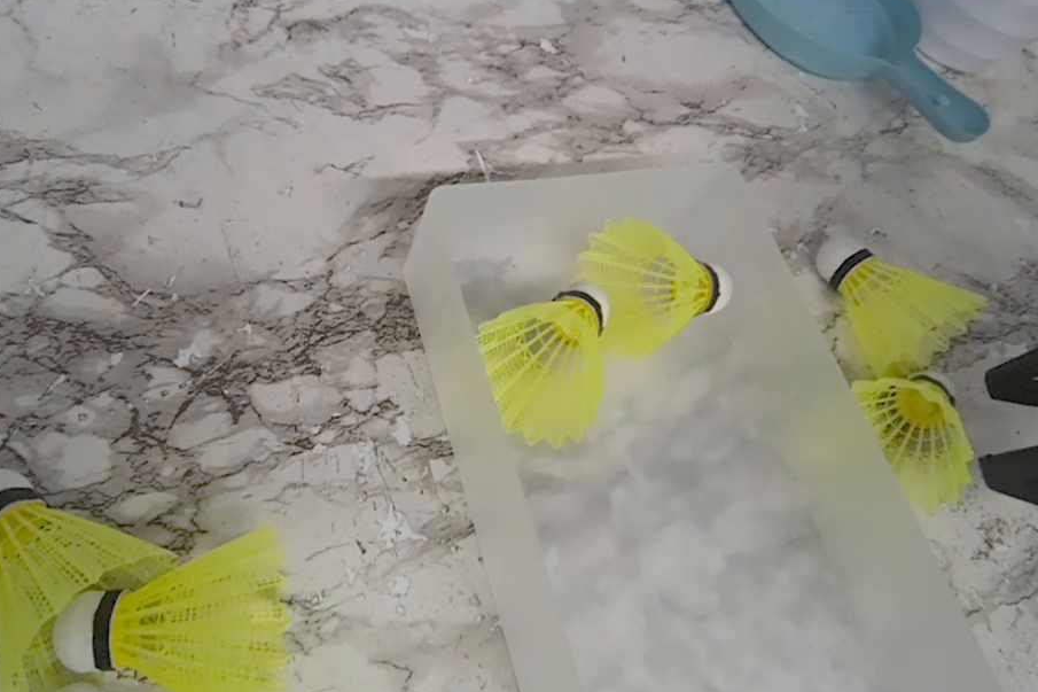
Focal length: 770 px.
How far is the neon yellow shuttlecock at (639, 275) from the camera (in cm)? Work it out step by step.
True size ≈ 5.8 cm
Opposite edges: (606, 226), (679, 332)
Size in pixels = √((679 − 606)² + (332 − 226)²) = 129 px
Depth = focal length × true size / size in pixels = 770 × 5.8 / 129 = 34.6 cm
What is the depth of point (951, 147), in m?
0.530
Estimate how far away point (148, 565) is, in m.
0.278
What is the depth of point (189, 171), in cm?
38.4
